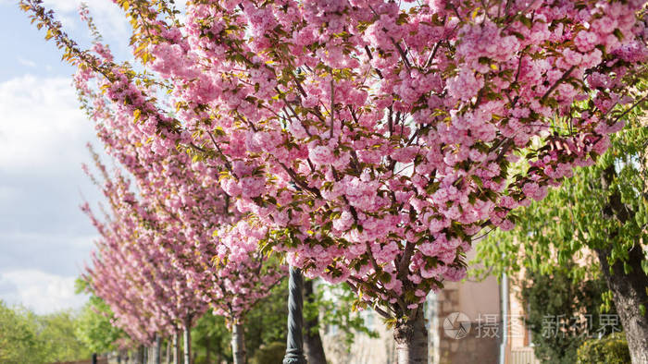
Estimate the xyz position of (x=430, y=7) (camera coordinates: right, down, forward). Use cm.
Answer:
(84, -137, 394)

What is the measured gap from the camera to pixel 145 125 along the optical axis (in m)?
4.51

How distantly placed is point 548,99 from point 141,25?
3.31 metres

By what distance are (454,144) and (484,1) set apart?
953 mm

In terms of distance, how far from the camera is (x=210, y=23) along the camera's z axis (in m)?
3.94

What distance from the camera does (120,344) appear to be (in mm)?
32031

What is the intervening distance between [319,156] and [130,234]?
13.7 meters

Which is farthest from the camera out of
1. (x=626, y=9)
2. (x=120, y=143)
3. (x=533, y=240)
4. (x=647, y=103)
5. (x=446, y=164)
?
(x=120, y=143)

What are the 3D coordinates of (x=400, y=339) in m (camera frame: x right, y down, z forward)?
(0.68, 1.40, 4.43)

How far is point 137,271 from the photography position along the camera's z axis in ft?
56.7

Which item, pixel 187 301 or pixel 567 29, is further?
pixel 187 301

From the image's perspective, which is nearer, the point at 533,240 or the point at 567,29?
the point at 567,29

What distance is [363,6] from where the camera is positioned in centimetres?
386

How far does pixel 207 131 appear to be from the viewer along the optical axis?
4336mm

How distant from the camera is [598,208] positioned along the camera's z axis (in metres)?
8.09

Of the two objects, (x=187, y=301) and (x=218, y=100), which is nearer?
(x=218, y=100)

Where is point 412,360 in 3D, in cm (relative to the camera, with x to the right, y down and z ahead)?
(77, 156, 435)

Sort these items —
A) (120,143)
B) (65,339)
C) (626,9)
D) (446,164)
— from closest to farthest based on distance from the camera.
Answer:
1. (626,9)
2. (446,164)
3. (120,143)
4. (65,339)

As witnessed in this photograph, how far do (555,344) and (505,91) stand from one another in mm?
11703

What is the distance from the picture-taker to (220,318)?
2128 centimetres

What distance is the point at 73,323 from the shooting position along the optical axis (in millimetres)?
47938

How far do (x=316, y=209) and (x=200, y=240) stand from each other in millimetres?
5934

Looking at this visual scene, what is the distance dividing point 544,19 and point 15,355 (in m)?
27.6
